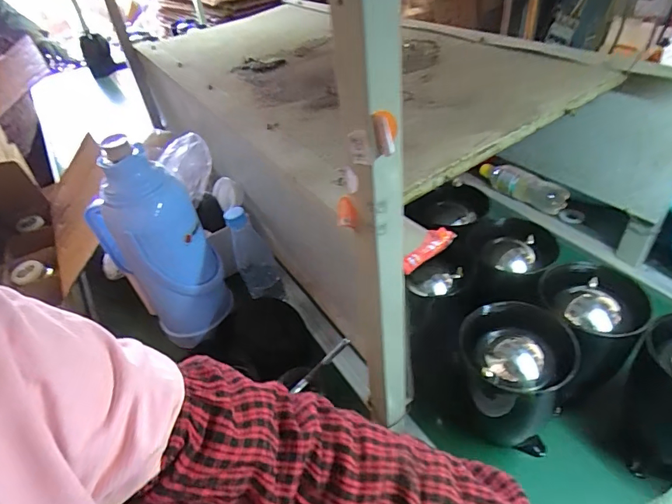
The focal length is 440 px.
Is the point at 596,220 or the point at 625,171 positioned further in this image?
the point at 596,220

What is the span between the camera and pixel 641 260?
0.84m

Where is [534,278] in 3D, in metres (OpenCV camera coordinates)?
(0.274, 0.037, 0.613)

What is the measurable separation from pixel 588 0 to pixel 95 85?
1951 mm

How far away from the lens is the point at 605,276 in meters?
0.60

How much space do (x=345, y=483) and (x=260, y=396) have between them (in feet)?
0.30

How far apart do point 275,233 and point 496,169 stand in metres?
0.57

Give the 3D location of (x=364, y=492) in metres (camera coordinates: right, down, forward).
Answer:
(0.022, 0.180, 0.331)

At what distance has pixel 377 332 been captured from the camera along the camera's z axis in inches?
26.37

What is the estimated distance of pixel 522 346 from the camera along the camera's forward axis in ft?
1.81

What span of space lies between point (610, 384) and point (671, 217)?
1.184 feet

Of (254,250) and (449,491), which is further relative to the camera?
(254,250)

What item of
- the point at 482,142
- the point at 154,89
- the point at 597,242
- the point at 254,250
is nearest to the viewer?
the point at 482,142

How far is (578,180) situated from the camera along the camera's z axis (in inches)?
34.80

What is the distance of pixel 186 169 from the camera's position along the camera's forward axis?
90.2 centimetres

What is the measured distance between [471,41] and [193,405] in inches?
34.97

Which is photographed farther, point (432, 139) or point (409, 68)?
point (409, 68)

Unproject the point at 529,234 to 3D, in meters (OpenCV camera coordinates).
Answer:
(0.297, -0.026, 0.681)

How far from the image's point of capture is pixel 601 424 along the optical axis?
610 mm

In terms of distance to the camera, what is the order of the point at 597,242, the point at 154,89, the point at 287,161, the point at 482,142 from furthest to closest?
the point at 154,89, the point at 597,242, the point at 287,161, the point at 482,142

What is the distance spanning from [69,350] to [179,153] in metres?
0.71

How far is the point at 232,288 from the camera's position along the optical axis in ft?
2.90

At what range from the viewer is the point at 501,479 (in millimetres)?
368
